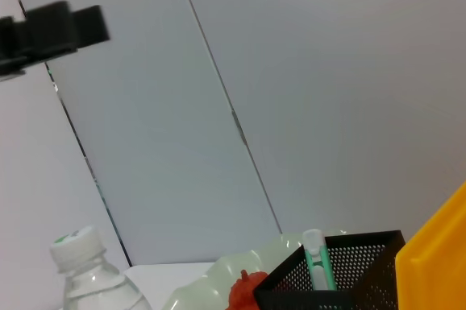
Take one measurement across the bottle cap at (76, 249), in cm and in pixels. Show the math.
Physical span ≈ 2.2 cm
Opposite edges: (69, 233), (83, 262)
Span in pixels = √((83 - 69)² + (262 - 233)²) = 32 px
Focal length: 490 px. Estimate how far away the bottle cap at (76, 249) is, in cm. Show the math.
Depth = focal length · physical span / span in pixels = 490 · 2.2 / 32 = 33.7 cm
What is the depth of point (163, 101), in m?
0.742
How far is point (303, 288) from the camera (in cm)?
33.5
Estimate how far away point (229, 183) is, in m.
0.704
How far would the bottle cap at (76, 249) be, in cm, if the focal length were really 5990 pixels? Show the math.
Depth = focal length · physical span / span in pixels = 5990 · 2.2 / 32 = 411.8 cm
